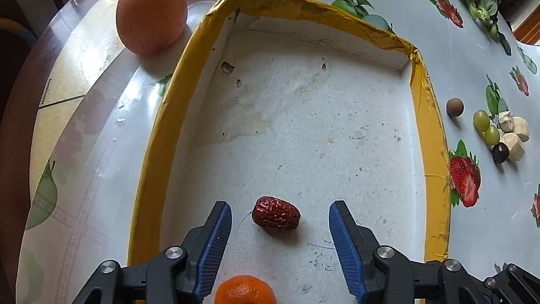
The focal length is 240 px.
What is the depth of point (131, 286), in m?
0.062
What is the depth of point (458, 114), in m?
0.206
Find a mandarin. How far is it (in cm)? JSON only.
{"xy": [245, 303], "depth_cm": 10.3}
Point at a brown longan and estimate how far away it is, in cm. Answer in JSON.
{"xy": [454, 107], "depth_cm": 20.5}
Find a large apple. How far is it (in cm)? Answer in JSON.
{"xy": [152, 15], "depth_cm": 14.8}
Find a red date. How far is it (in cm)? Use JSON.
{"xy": [276, 213], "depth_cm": 13.6}
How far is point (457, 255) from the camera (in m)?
0.160
